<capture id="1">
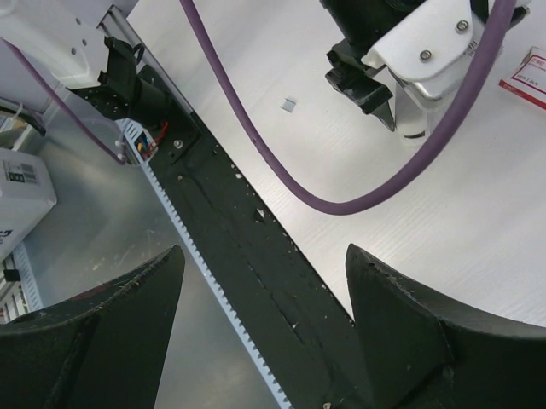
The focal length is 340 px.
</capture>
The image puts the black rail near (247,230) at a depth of 17.0 in.
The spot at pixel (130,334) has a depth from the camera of 3.5 in.
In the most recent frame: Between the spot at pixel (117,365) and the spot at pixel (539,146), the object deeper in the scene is the spot at pixel (539,146).
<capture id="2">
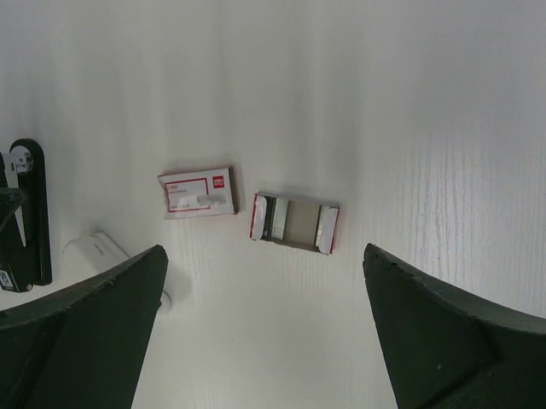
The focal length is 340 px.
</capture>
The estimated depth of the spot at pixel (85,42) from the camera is 11.8 in.
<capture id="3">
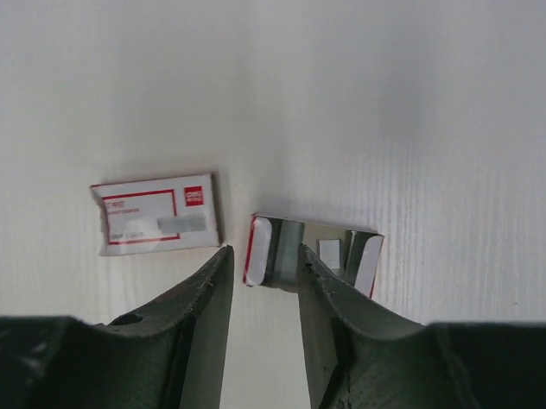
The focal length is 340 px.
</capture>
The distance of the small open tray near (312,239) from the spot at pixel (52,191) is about 6.0 in.
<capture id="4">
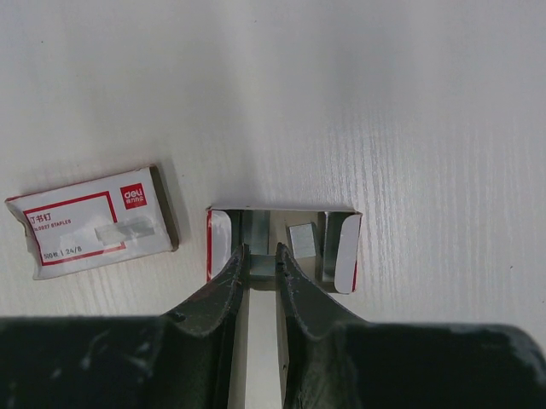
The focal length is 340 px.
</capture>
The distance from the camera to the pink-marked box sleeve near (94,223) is 5.8 in.
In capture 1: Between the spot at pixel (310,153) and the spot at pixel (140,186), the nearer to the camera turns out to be the spot at pixel (310,153).
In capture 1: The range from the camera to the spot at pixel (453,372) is 2.5 in.
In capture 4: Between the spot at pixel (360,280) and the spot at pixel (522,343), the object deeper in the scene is the spot at pixel (360,280).
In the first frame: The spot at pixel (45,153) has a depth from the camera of 27.7 in.
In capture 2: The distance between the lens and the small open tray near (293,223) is 10.8 in.
